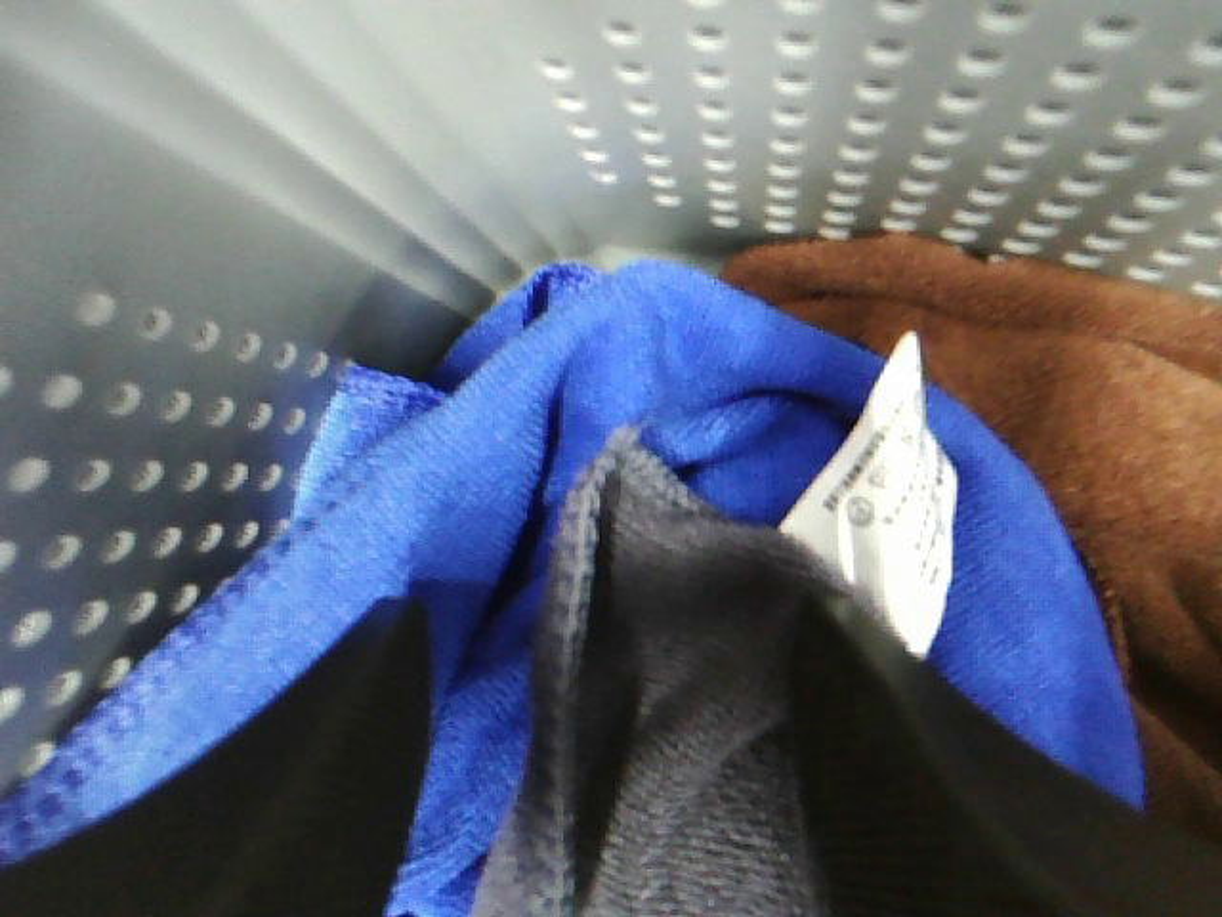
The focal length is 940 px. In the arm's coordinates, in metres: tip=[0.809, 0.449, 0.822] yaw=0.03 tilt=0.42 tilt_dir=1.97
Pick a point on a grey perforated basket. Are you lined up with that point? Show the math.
Grey perforated basket: pixel (260, 191)
Spot straight below the gripper: (609, 660)
Error right in the image: about -0.047 m
Error up in the image: about 0.060 m
Image right, in the arm's axes = (cos(yaw), sin(yaw)) = (cos(0.03), sin(0.03)) = (1.000, 0.030)
Image up, in the arm's axes = (-sin(yaw), cos(yaw)) = (-0.030, 1.000)
Move = error right * image right + error up * image up = -0.047 * (1.000, 0.030) + 0.060 * (-0.030, 1.000) = (-0.049, 0.059) m
New position = tip + move = (0.809, 0.449) + (-0.049, 0.059) = (0.760, 0.508) m
Length of the move = sqrt((-0.049)^2 + 0.059^2) = 0.077 m
Lined up (within 0.02 m)? 0.077 >= 0.02, so no
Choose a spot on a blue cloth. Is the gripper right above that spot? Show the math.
Blue cloth: pixel (434, 486)
Spot straight below the gripper: (609, 660)
Error right in the image: about -0.027 m
Error up in the image: about 0.022 m
Image right, in the arm's axes = (cos(yaw), sin(yaw)) = (cos(0.03), sin(0.03)) = (1.000, 0.030)
Image up, in the arm's axes = (-sin(yaw), cos(yaw)) = (-0.030, 1.000)
Move = error right * image right + error up * image up = -0.027 * (1.000, 0.030) + 0.022 * (-0.030, 1.000) = (-0.028, 0.021) m
New position = tip + move = (0.809, 0.449) + (-0.028, 0.021) = (0.781, 0.470) m
Length of the move = sqrt((-0.028)^2 + 0.021^2) = 0.035 m
Lined up (within 0.02 m)? 0.035 >= 0.02, so no
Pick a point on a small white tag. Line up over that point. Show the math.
Small white tag: pixel (875, 514)
Spot straight below the gripper: (609, 660)
Error right in the image: about 0.033 m
Error up in the image: about 0.020 m
Image right, in the arm's axes = (cos(yaw), sin(yaw)) = (cos(0.03), sin(0.03)) = (1.000, 0.030)
Image up, in the arm's axes = (-sin(yaw), cos(yaw)) = (-0.030, 1.000)
Move = error right * image right + error up * image up = 0.033 * (1.000, 0.030) + 0.020 * (-0.030, 1.000) = (0.032, 0.021) m
New position = tip + move = (0.809, 0.449) + (0.032, 0.021) = (0.841, 0.470) m
Length of the move = sqrt(0.032^2 + 0.021^2) = 0.038 m
Lined up before the move (within 0.02 m)? 0.038 >= 0.02, so no
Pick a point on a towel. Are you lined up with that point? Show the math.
Towel: pixel (1093, 371)
Spot straight below the gripper: (609, 660)
Error right in the image: about 0.075 m
Error up in the image: about 0.042 m
Image right, in the arm's axes = (cos(yaw), sin(yaw)) = (cos(0.03), sin(0.03)) = (1.000, 0.030)
Image up, in the arm's axes = (-sin(yaw), cos(yaw)) = (-0.030, 1.000)
Move = error right * image right + error up * image up = 0.075 * (1.000, 0.030) + 0.042 * (-0.030, 1.000) = (0.074, 0.044) m
New position = tip + move = (0.809, 0.449) + (0.074, 0.044) = (0.883, 0.493) m
Length of the move = sqrt(0.074^2 + 0.044^2) = 0.086 m
Lined up (within 0.02 m)? 0.086 >= 0.02, so no
